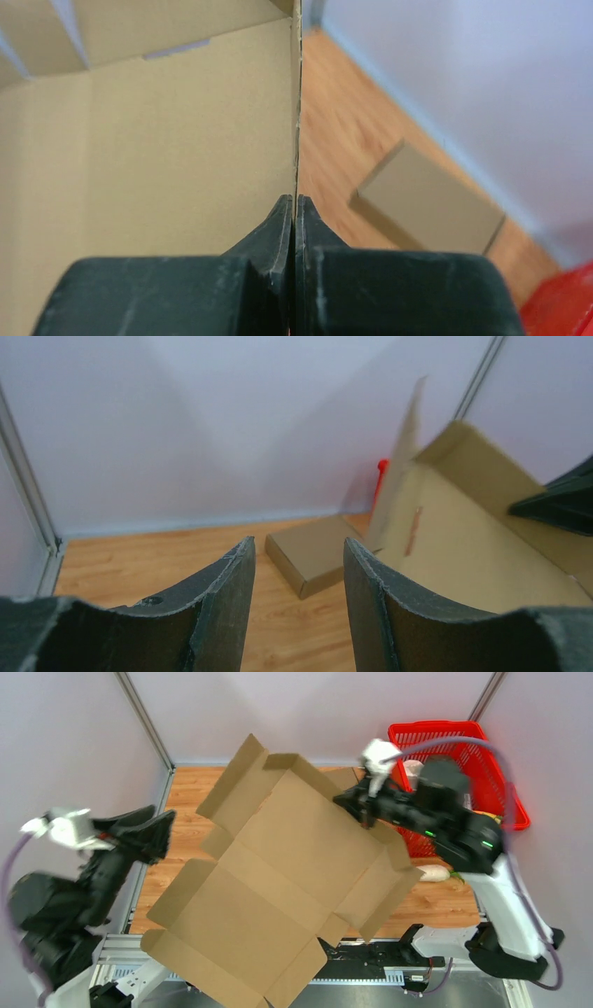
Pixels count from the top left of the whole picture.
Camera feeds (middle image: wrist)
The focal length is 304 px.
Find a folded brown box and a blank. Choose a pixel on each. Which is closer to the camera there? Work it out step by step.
Folded brown box: at (315, 557), depth ≈ 79.6 cm
Blank: at (461, 538), depth ≈ 31.9 cm
Comparison: 31.9 < 79.6
Answer: blank
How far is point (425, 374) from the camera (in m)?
0.88
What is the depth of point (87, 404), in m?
0.63
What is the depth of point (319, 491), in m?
1.01
